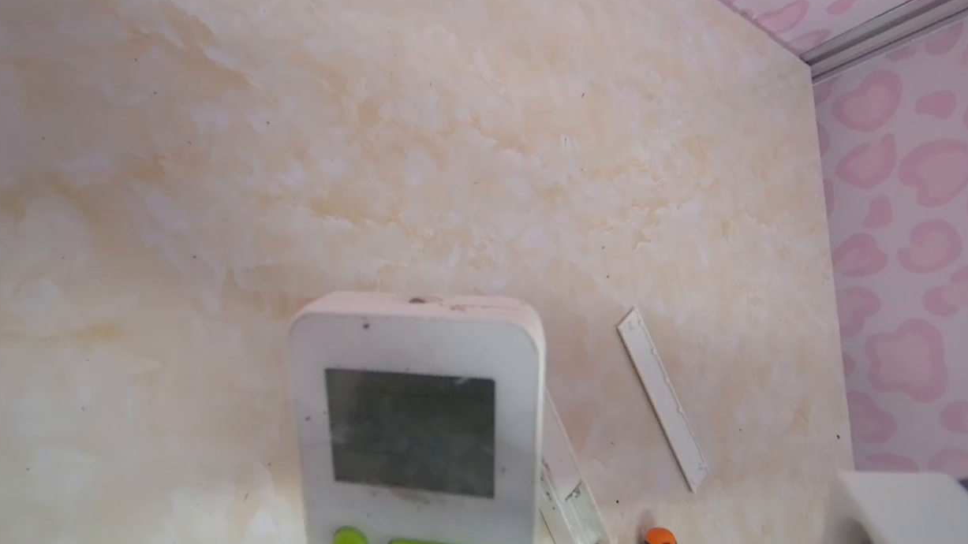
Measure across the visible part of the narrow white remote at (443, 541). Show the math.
Real size ≈ 5.0 cm
Opposite edges: (308, 541), (533, 541)
Apparent size = 533 - 308 = 225 px
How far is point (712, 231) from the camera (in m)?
0.507
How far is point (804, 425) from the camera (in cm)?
56.2
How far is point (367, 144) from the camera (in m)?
0.309
